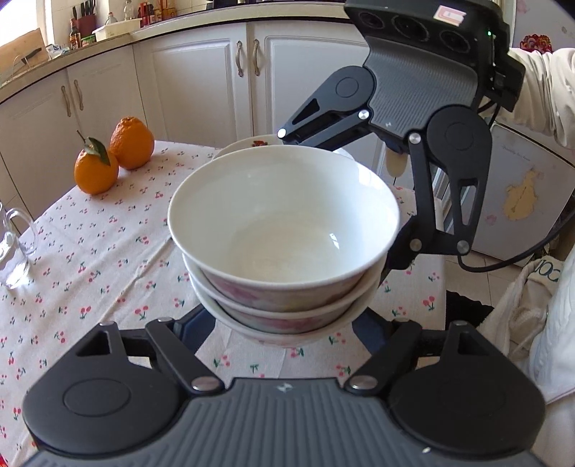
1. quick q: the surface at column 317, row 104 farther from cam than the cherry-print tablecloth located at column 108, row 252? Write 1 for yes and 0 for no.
0
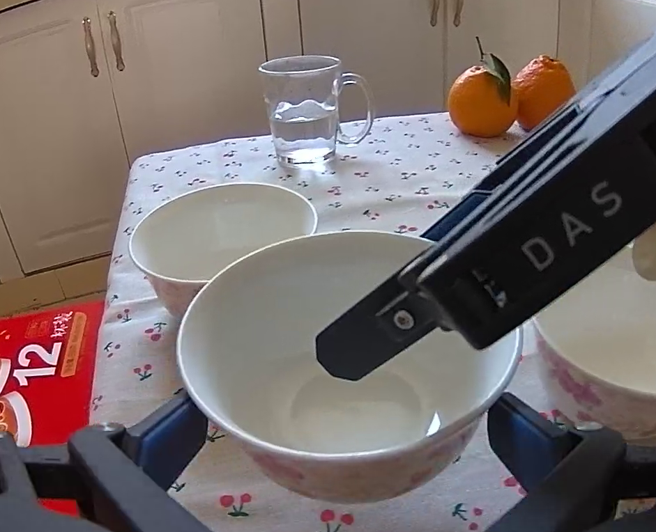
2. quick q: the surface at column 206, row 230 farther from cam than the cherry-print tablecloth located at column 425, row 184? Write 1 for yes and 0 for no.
0
